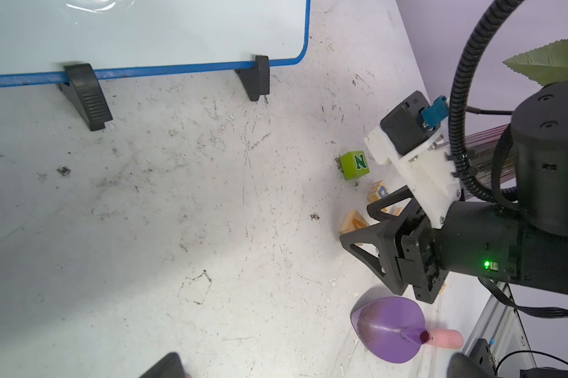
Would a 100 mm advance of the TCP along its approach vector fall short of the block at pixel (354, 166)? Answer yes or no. Yes
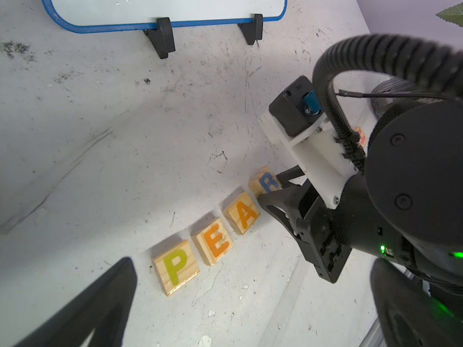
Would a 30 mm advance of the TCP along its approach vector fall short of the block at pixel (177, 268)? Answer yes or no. Yes
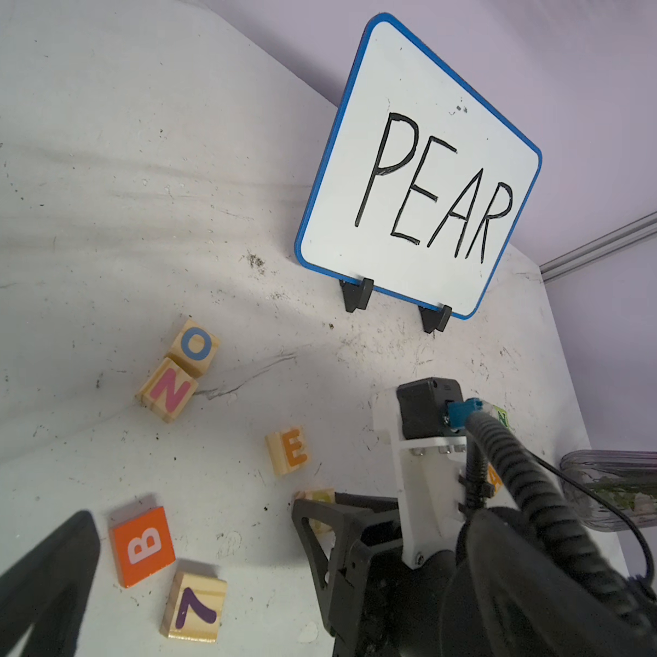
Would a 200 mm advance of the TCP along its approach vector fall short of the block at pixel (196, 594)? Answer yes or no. No
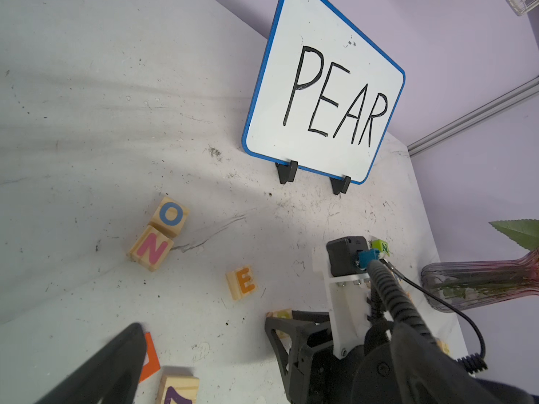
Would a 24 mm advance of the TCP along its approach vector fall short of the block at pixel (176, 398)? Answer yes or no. Yes
